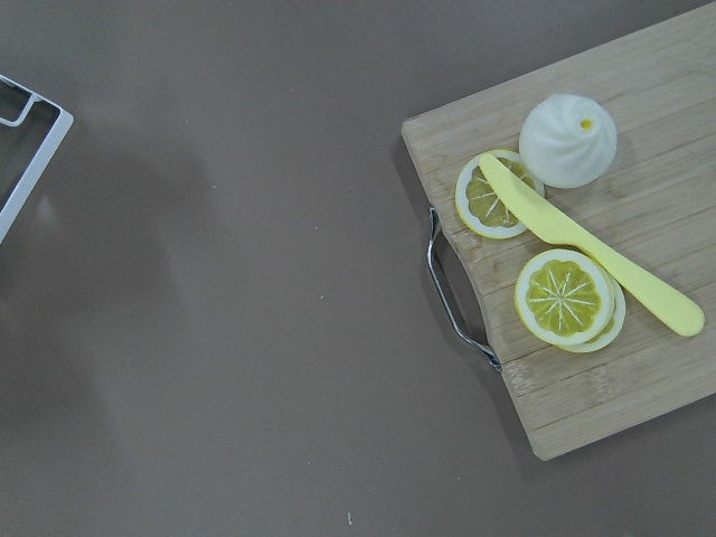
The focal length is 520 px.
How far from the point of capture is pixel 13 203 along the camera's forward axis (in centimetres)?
37.0

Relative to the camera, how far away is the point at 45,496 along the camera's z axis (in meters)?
0.349

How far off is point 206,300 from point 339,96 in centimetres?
17.3

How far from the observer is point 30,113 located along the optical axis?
378mm

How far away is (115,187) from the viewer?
1.225 ft

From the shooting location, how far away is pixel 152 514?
34.4 centimetres

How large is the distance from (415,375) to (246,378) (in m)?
0.114

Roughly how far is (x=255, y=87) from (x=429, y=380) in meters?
0.242

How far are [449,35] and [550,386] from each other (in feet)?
0.838

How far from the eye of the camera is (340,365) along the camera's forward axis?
35.1cm

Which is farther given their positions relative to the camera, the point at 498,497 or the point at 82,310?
the point at 82,310

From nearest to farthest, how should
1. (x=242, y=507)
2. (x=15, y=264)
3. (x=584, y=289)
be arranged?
(x=584, y=289) < (x=242, y=507) < (x=15, y=264)

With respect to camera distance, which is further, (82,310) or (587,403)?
(82,310)

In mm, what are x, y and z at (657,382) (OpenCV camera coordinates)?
(189, 70, 328)

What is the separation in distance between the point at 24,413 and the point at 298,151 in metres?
0.262

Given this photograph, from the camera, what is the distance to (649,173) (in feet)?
1.127

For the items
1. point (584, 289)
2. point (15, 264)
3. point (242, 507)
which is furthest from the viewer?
point (15, 264)

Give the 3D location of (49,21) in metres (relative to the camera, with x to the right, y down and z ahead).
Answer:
(-0.234, -0.189, 0.392)

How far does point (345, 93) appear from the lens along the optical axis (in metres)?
0.375

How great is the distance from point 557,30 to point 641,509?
13.04 inches

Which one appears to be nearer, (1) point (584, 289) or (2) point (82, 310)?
(1) point (584, 289)

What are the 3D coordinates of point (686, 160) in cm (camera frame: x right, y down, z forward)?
(21.7, -7.4, 34.4)

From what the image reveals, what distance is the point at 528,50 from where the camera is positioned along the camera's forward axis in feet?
1.226
